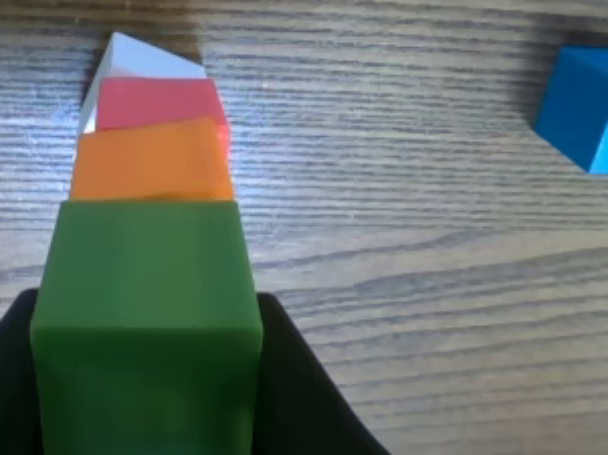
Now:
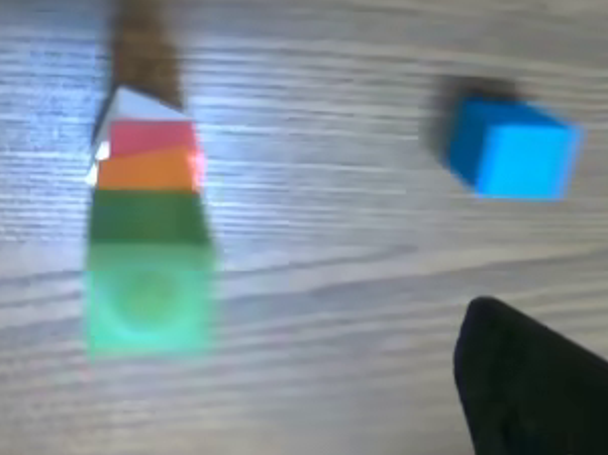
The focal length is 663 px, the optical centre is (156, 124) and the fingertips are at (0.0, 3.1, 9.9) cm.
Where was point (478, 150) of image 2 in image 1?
[580, 114]
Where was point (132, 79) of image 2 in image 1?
[131, 21]
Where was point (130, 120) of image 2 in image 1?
[128, 78]
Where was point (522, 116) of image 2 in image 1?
out of view
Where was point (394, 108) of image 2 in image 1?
[472, 57]
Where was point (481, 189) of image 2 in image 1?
[578, 162]
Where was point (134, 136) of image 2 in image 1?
[133, 102]
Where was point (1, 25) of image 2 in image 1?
out of view
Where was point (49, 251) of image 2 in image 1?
[29, 240]
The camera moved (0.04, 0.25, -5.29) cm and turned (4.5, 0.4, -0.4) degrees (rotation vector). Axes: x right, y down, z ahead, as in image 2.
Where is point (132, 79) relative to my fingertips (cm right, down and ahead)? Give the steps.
Match in image 1: (131, 21)
Lens distortion: small
Corrected for the turn = (131, 21) rotated by (-4.5, -0.4, 0.4) degrees = (127, 74)
Disparity in x = 127 − 132 = -5 px, too small to triangulate
Estimated depth ≈ 22.5 cm
Right of the camera = (x − centre x) × depth / focal length = (132 − 156) × 22.5 / 663 = -0.8 cm
Down from the camera = (y − centre y) × depth / focal length = (79 − 124) × 22.5 / 663 = -1.5 cm
Offset = (right, down, depth) − fingertips = (-0.8, -1.5, 22.5) − (0.0, 3.1, 9.9) = (-0.8, -4.6, 12.6) cm
Between the fingers? no
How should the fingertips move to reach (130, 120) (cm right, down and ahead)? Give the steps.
Match in image 1: (128, 78)
Lens distortion: small
Corrected for the turn = (128, 78) rotated by (-4.5, -0.4, 0.4) degrees = (124, 130)
Disparity in y = 130 − 120 = 10 px
Pixels from centre = 130 − 124 = 6 px
Depth = (focal length × move down − pixels from centre × move ahead) / disparity = (663 × 0.25 − 6 × (-5.29)) / 10 = (165.75 − (-31.74)) / 10 = 197.49 / 10 = 19.7 cm
Right of the camera = (x − centre x) × depth / focal length = (130 − 156) × 19.7 / 663 = -0.8 cm
Down from the camera = (y − centre y) × depth / focal length = (120 − 124) × 19.7 / 663 = -0.1 cm
Offset = (right, down, depth) − fingertips = (-0.8, -0.1, 19.7) − (0.0, 3.1, 9.9) = (-0.8, -3.2, 9.8) cm
Between the fingers? no
